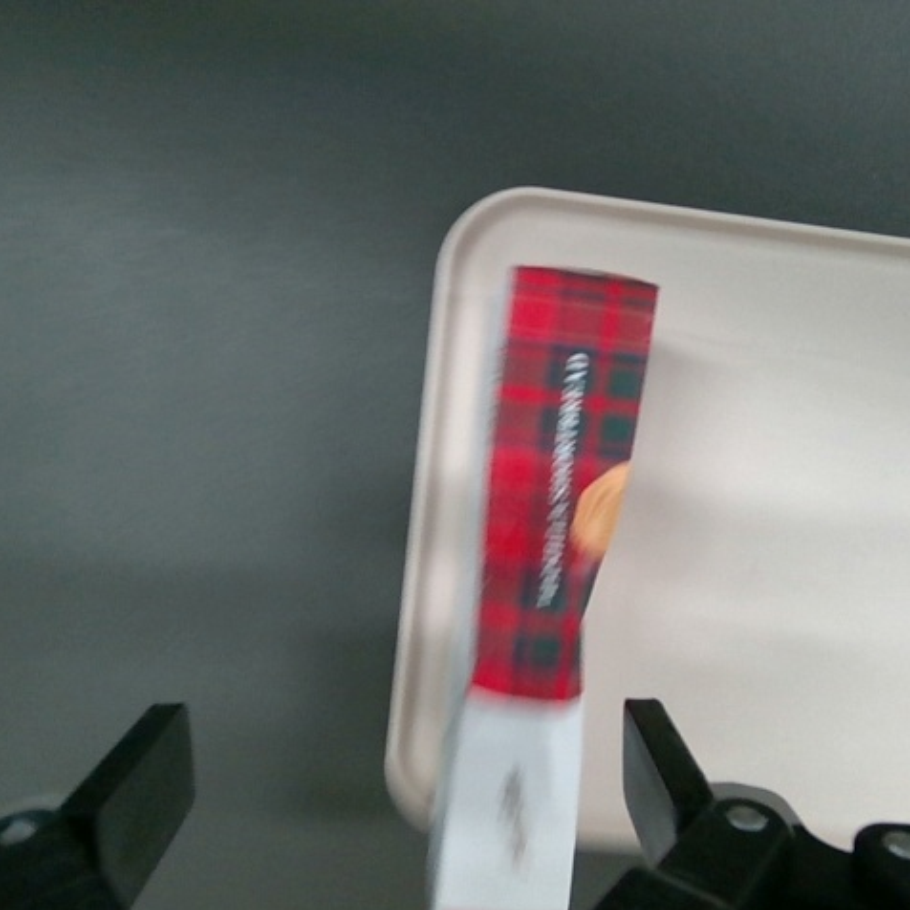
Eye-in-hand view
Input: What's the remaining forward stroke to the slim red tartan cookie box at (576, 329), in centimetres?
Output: approx. 4.6 centimetres
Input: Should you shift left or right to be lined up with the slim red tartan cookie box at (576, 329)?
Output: right
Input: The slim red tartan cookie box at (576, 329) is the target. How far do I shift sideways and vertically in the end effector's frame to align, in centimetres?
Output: 4.4 centimetres right, 8.3 centimetres up
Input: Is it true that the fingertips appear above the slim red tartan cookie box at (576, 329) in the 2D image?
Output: no
